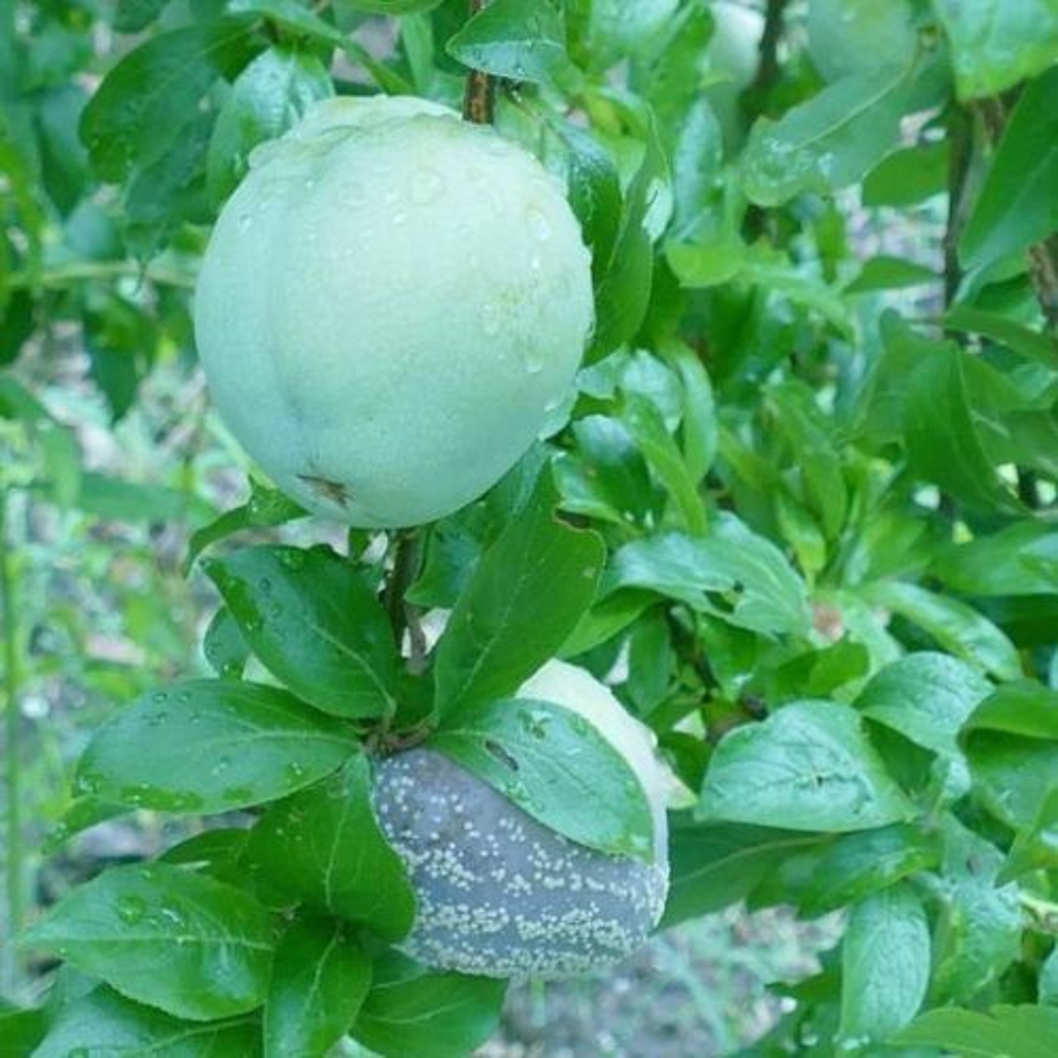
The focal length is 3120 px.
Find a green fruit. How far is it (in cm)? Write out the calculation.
Location: (390, 309)
Edges: (352, 521), (428, 102)
Size in the image = √((428 − 352)² + (521 − 102)²) = 426 px
True size ≈ 5.2 cm
Depth = focal length × true size ÷ size in the image = 3120 × 5.2 ÷ 426 = 38.1 cm
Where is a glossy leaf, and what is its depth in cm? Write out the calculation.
Location: (210, 748)
Edges: (81, 760), (352, 735)
Size in the image = √((352 − 81)² + (760 − 735)²) = 272 px
True size ≈ 3.6 cm
Depth = focal length × true size ÷ size in the image = 3120 × 3.6 ÷ 272 = 41.3 cm
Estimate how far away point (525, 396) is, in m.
0.385
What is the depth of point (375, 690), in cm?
42.6
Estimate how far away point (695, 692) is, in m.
0.516
